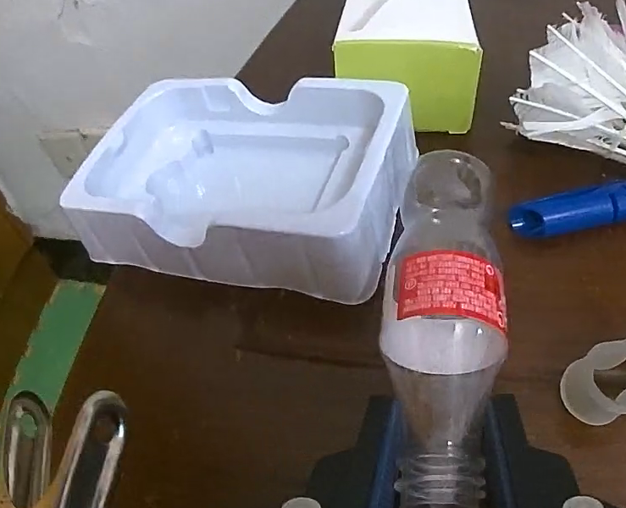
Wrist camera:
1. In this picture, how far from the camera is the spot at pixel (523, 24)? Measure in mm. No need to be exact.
248
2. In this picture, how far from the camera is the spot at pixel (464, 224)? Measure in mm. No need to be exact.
128
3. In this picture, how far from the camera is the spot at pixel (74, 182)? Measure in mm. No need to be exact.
174
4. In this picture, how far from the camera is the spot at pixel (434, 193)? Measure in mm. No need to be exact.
139
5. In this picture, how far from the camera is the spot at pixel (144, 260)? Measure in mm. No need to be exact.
175
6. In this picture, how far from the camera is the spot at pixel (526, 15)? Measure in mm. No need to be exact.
254
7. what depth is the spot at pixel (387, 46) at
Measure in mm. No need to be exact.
173
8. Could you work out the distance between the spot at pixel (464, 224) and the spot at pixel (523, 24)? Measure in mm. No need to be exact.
184
